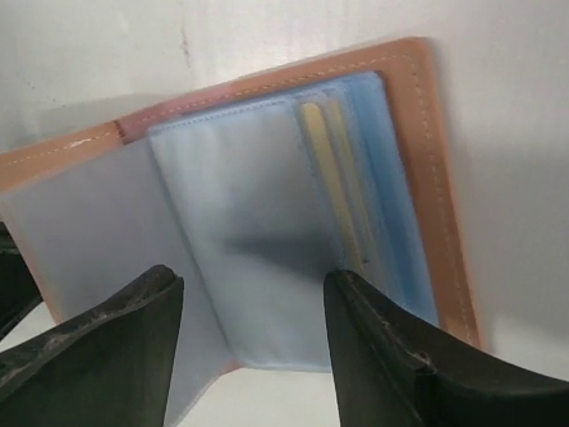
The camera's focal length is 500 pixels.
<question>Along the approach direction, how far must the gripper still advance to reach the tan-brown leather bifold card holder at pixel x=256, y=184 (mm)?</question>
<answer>23 millimetres</answer>
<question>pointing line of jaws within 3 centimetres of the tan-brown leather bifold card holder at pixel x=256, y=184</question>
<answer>Yes</answer>
